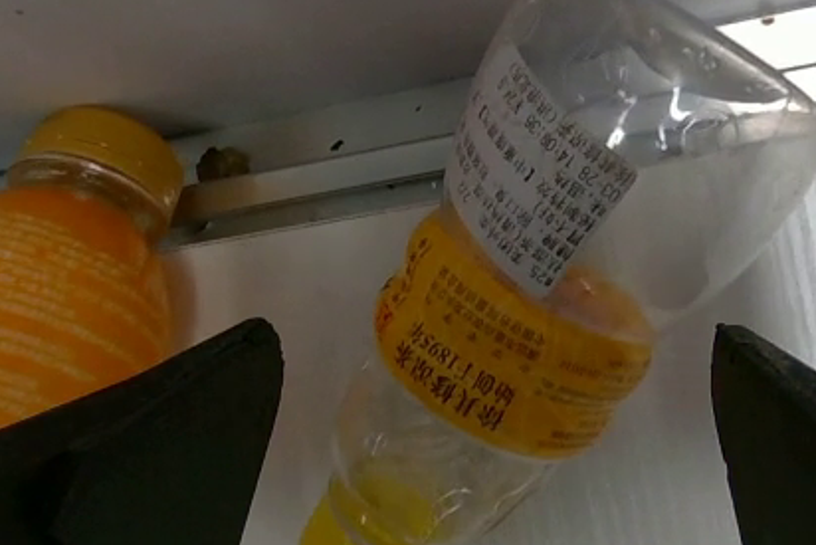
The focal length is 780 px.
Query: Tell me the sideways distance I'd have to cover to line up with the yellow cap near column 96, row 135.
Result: left: 10.3 centimetres
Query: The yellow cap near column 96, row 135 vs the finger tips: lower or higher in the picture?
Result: higher
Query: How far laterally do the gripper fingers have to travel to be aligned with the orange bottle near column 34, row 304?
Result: left: 9.6 centimetres
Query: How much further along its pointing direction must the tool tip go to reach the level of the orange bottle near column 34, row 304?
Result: 1.2 centimetres
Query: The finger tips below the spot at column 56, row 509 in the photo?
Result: no
